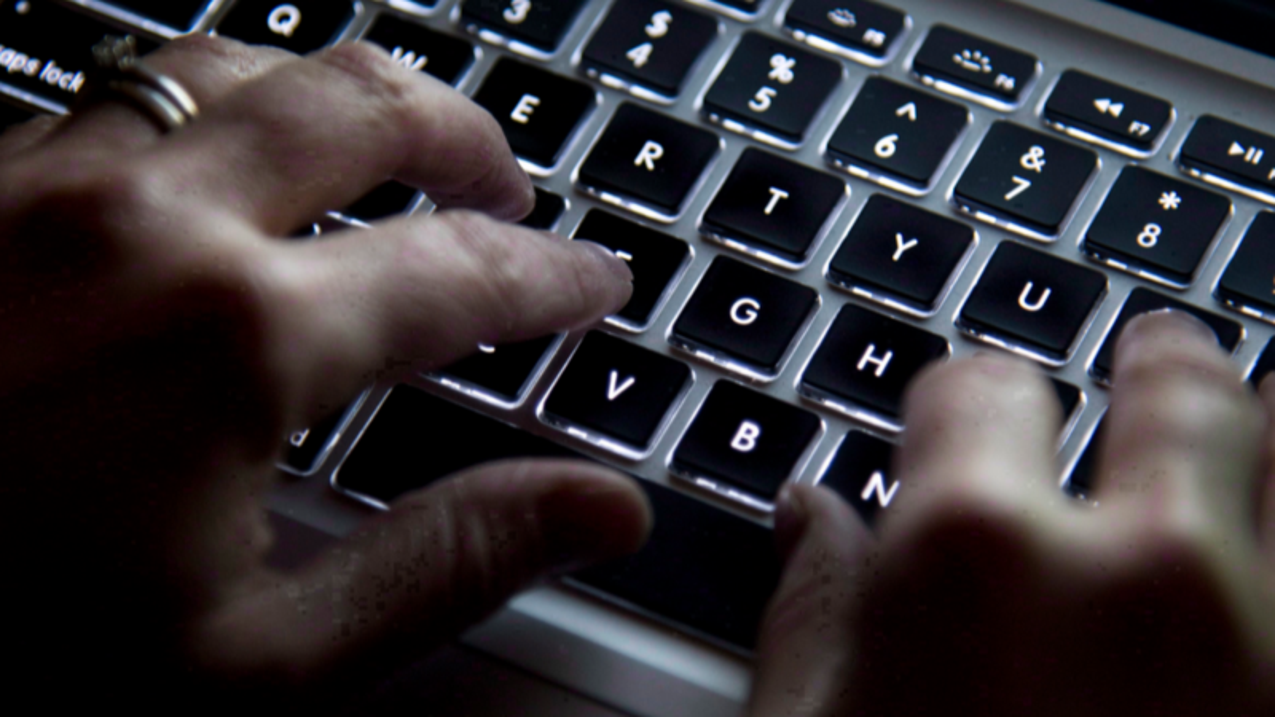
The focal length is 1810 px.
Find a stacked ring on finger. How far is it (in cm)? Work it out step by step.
Pixel: (142, 83)
Opposite edges: (94, 45), (192, 121)
Size in the image = √((192 − 94)² + (121 − 45)²) = 124 px
Real size ≈ 1.6 cm
Depth = focal length × real size / size in the image = 1810 × 1.6 / 124 = 23.4 cm
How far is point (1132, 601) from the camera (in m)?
0.22
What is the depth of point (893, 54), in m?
0.26
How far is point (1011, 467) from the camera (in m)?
0.22
